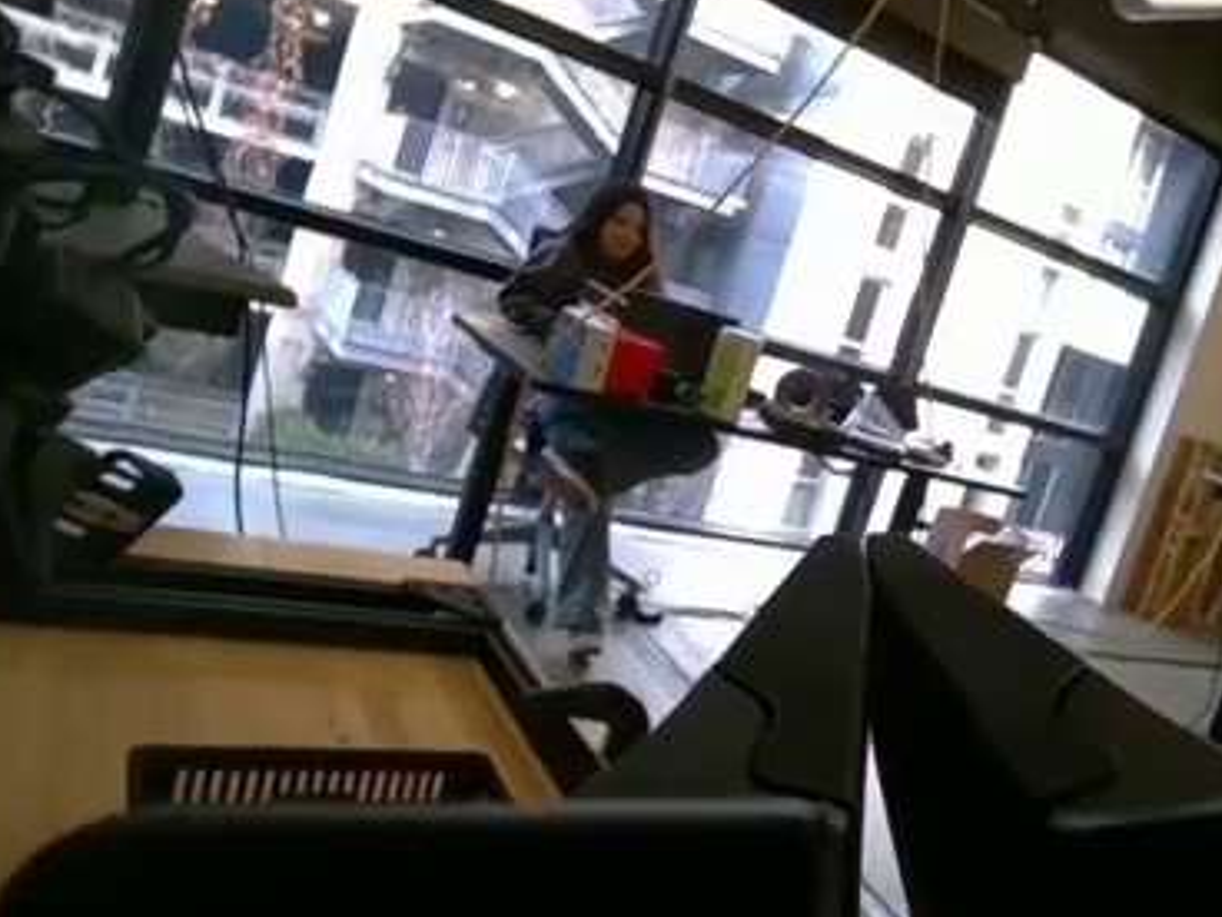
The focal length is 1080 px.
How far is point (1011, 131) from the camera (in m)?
4.616
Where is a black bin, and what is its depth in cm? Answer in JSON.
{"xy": [240, 779], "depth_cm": 46.0}
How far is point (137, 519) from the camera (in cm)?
50.0
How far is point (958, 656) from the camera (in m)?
0.077
